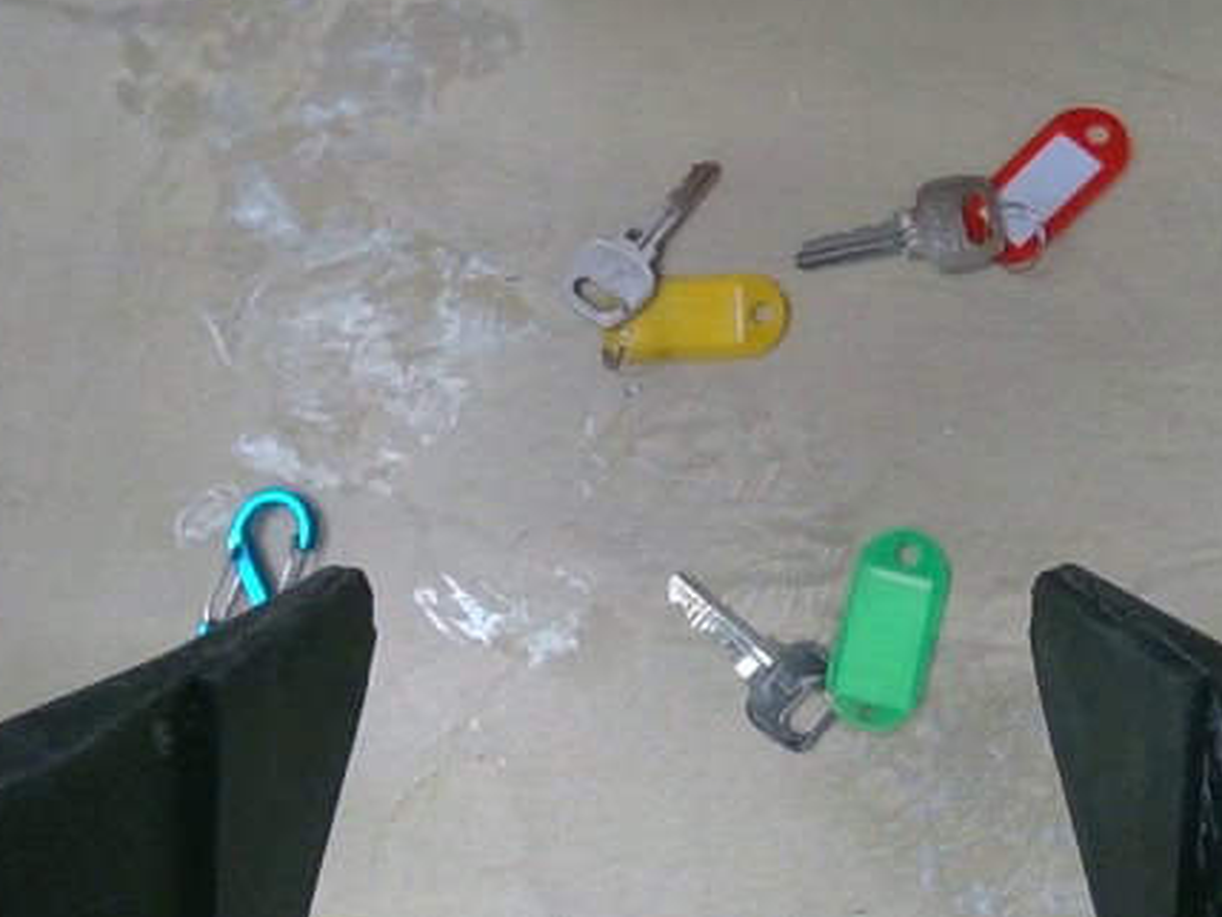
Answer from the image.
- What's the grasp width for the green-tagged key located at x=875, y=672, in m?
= 0.023
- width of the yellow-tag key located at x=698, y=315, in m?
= 0.021
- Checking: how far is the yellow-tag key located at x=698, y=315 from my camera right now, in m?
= 0.291
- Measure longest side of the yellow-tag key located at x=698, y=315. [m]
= 0.042
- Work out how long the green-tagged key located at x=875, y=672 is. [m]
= 0.048
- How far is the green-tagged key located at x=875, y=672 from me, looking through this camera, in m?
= 0.268
